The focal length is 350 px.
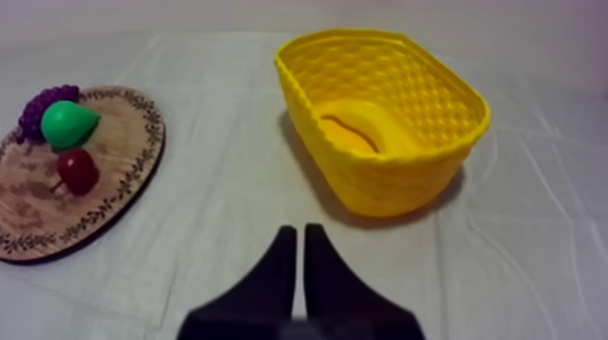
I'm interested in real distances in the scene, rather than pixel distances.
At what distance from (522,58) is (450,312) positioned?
1.793 ft

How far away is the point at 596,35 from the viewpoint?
0.51 m

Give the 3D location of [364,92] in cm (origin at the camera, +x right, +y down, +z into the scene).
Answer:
(6.7, -10.4, 45.7)

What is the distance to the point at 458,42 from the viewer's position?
1.907 feet

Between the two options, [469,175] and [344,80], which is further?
[344,80]

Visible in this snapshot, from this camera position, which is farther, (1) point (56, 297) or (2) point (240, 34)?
(2) point (240, 34)

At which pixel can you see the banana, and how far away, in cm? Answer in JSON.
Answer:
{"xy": [351, 132], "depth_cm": 42.4}

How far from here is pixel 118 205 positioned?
31.4 cm

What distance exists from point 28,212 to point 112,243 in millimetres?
135

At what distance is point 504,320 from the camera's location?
0.864 ft

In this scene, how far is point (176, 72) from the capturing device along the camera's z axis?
0.51m

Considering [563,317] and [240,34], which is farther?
[240,34]

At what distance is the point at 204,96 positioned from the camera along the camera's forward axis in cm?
46.4

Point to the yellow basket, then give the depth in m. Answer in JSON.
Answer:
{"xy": [399, 184], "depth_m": 0.279}

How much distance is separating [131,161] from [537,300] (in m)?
0.46

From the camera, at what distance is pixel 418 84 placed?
0.40 metres

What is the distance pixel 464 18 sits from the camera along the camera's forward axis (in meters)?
0.55

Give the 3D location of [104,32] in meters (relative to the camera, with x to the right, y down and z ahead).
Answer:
(-0.454, -0.302, 0.620)

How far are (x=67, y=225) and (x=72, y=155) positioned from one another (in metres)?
0.08
